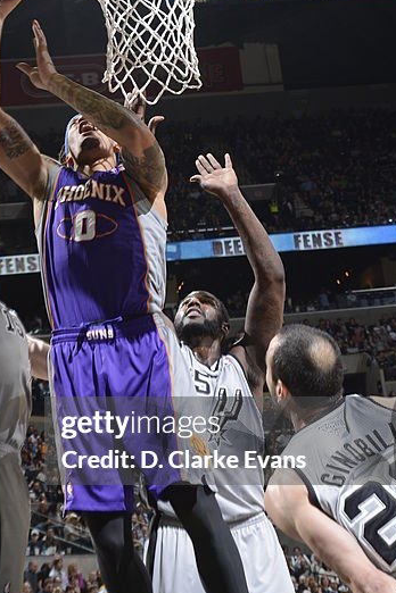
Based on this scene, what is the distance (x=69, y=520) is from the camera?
36.2ft

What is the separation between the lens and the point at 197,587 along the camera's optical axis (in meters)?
4.83

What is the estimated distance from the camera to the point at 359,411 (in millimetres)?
3892

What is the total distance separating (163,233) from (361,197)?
16616mm

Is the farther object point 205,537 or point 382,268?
point 382,268

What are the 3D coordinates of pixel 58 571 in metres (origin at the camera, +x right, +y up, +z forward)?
(-1.43, -2.82, 10.55)

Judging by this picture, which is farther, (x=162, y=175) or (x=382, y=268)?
(x=382, y=268)

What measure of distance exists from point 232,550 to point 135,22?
3176mm

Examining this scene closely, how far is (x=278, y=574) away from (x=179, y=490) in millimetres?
963

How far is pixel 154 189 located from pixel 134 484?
4.11 feet

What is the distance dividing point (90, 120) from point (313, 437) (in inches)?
64.4

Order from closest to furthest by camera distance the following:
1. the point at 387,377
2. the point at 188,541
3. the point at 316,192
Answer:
the point at 188,541
the point at 387,377
the point at 316,192

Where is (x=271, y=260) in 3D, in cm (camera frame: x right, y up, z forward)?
(34, 17, 480)

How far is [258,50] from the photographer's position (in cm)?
2260

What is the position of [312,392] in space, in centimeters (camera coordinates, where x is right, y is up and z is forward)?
(43, -36, 391)

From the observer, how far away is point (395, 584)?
10.6 ft

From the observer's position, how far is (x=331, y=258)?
72.8 ft

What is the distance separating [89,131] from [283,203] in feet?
51.9

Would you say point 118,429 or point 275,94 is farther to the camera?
point 275,94

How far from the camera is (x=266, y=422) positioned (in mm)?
4732

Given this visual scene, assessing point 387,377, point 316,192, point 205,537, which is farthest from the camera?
point 316,192

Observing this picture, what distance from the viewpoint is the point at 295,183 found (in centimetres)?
2062

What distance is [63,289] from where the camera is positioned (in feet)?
14.3
